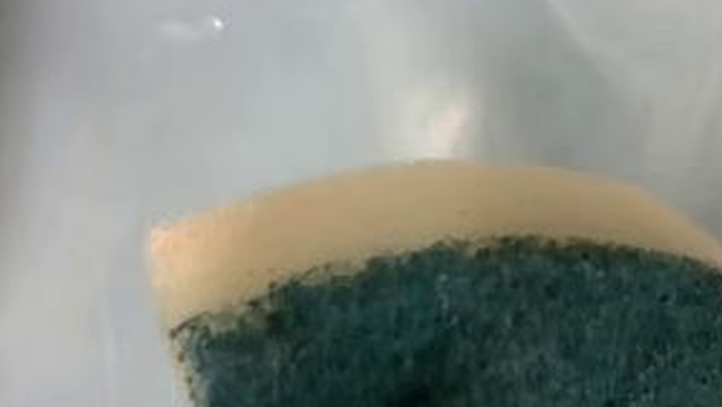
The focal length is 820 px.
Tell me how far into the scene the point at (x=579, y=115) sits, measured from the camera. Roughly 150 mm
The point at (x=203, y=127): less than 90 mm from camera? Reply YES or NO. NO
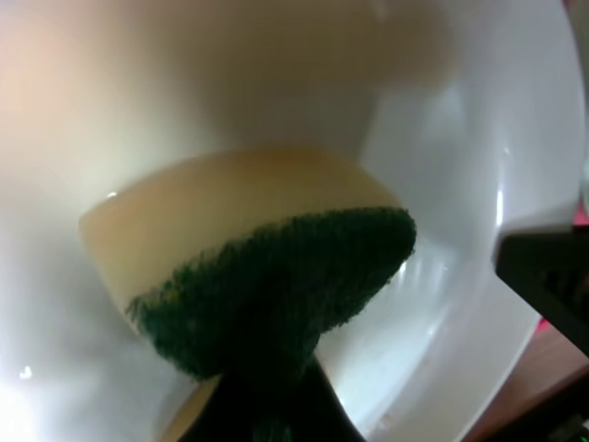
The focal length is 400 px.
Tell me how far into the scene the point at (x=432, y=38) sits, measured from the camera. Roughly 94 mm
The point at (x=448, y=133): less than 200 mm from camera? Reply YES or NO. YES
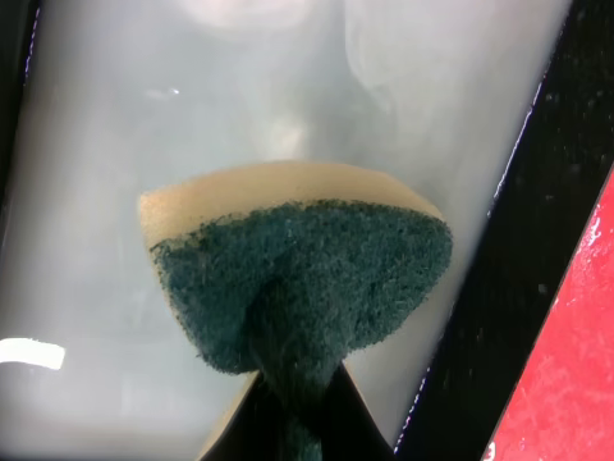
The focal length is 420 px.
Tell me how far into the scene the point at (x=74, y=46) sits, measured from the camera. Roughly 122 mm
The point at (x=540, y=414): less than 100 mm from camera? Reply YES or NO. NO
